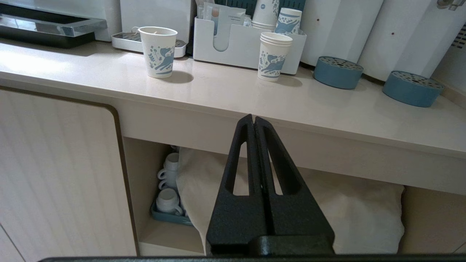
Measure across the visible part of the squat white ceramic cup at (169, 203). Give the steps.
Actual size ~ 7.8 cm
Endpoints: (169, 188), (169, 213)
Size in pixels = 213 - 188 = 25 px
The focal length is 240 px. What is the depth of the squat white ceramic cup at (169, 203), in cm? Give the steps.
Depth = focal length * actual size / size in pixels = 240 * 7.8 / 25 = 74.9 cm
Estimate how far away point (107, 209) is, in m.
0.611
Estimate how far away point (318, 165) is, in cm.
48.3
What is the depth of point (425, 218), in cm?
67.4
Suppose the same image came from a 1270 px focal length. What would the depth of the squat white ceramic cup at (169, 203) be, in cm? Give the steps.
Depth = focal length * actual size / size in pixels = 1270 * 7.8 / 25 = 396.2 cm
